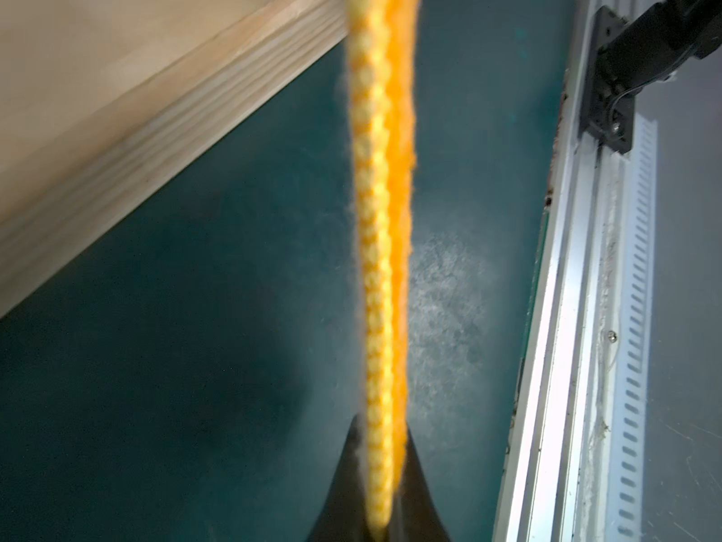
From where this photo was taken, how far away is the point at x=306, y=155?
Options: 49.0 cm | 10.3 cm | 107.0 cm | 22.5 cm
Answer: 22.5 cm
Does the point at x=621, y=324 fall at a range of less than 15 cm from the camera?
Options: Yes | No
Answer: No
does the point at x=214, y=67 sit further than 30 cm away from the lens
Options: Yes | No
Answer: No
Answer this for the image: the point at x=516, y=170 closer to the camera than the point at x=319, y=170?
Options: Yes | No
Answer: No
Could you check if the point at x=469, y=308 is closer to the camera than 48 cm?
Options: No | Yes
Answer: Yes
